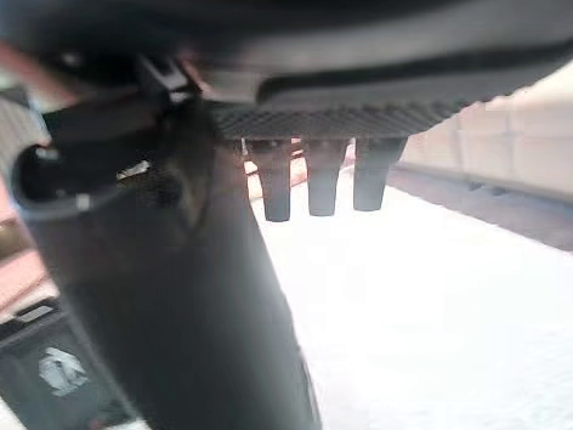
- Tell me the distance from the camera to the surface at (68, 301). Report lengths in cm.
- 6.0 centimeters.
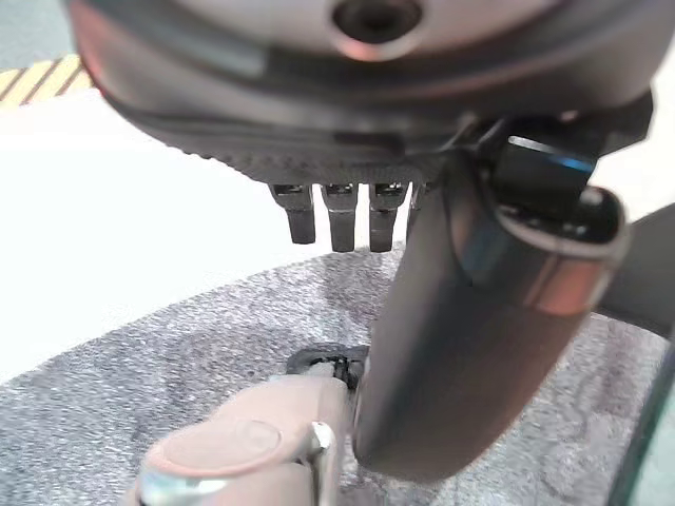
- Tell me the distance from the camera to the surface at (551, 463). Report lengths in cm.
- 47.0 centimeters.
